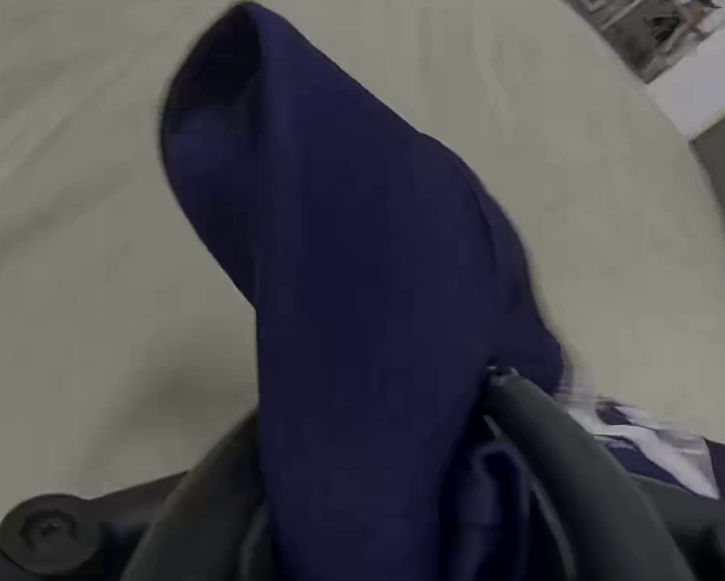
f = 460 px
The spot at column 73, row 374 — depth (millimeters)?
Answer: 163
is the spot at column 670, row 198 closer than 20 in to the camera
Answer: No
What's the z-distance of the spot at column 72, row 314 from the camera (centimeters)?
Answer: 17.0
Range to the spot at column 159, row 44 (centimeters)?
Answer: 23.1
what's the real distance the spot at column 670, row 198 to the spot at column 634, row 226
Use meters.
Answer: 0.253
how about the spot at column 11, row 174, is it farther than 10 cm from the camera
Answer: Yes
